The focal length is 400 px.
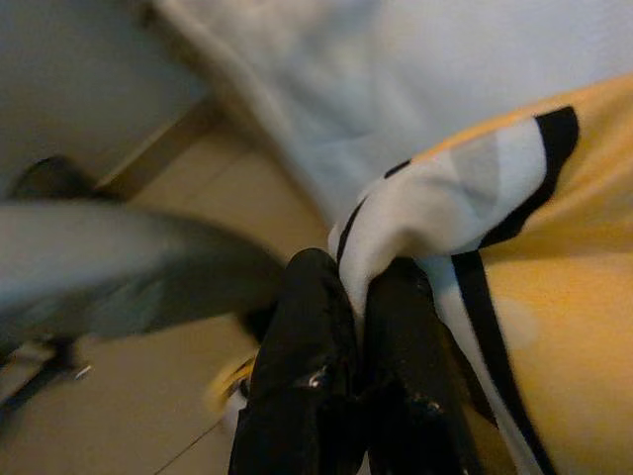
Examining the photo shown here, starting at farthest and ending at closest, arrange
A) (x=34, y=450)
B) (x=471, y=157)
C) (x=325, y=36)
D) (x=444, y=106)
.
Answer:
(x=34, y=450), (x=325, y=36), (x=444, y=106), (x=471, y=157)

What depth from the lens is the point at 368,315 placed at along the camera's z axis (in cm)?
7.2

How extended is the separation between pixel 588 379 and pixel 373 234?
0.046m

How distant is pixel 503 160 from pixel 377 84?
10.9cm

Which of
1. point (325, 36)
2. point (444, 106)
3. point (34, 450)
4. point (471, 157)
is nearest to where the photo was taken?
point (471, 157)

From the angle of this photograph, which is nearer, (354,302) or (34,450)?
(354,302)

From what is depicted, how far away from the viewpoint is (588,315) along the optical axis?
0.244 feet

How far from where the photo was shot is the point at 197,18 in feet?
0.905

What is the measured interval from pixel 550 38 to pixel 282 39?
0.132m

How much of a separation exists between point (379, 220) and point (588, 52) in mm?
87

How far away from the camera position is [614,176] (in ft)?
0.236

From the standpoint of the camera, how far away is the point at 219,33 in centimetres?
25.2

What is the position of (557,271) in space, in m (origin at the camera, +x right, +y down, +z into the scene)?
(0.047, 0.007, 0.078)

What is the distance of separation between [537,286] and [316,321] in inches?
1.78

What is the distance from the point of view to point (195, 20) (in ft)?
0.911

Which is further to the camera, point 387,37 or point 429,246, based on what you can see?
point 387,37

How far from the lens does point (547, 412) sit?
0.074m

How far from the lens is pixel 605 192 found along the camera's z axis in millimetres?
72

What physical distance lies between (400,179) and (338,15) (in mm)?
140

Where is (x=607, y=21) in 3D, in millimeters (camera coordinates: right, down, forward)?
(78, -58, 109)

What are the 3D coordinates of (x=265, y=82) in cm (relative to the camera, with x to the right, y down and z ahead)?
(-2.8, -8.1, 21.4)

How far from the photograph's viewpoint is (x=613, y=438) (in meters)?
0.072
